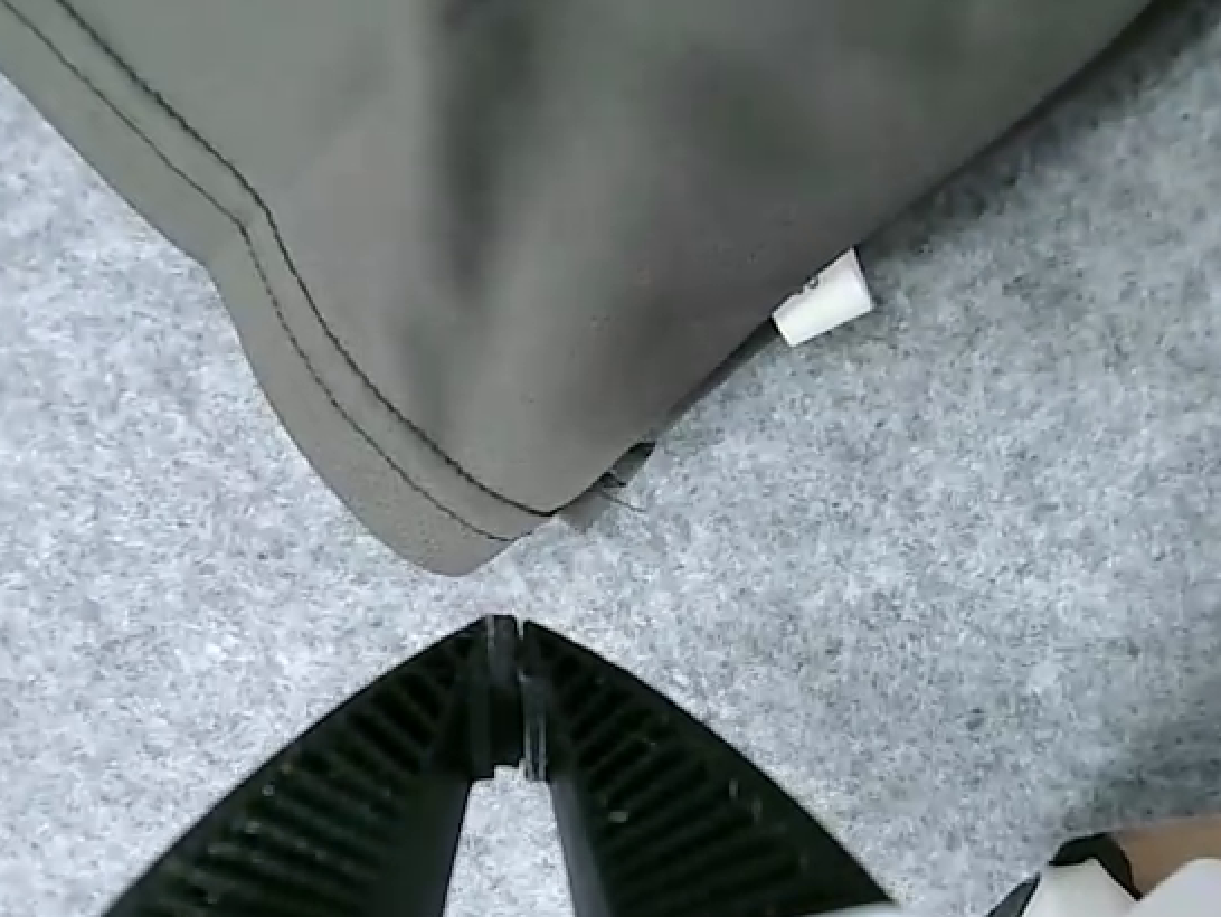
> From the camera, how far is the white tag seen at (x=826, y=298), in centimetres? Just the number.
15.7
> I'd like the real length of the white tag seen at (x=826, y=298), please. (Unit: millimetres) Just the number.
15
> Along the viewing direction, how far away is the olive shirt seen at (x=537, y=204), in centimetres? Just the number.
15.8
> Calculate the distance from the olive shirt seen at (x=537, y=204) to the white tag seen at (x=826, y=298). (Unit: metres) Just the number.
0.047
